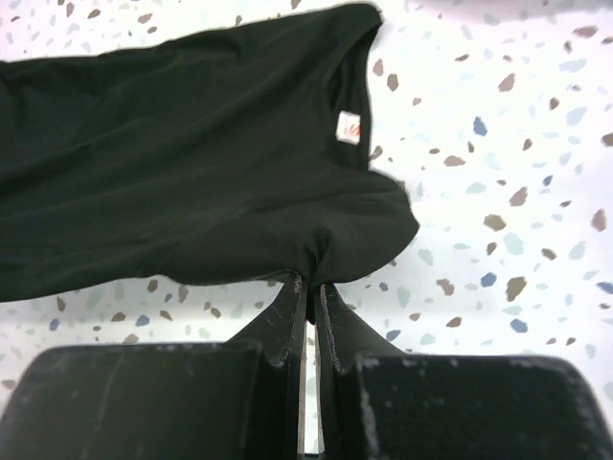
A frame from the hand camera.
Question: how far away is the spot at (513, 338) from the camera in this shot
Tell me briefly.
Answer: Approximately 0.359 m.

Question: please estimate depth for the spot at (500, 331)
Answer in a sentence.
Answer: Its depth is about 0.362 m.

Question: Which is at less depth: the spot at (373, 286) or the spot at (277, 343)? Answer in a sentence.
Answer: The nearer one is the spot at (277, 343).

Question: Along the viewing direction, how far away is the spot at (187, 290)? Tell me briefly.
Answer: 0.426 m.

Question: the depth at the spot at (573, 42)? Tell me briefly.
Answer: Around 0.375 m.

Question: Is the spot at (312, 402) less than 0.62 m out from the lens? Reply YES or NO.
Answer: YES

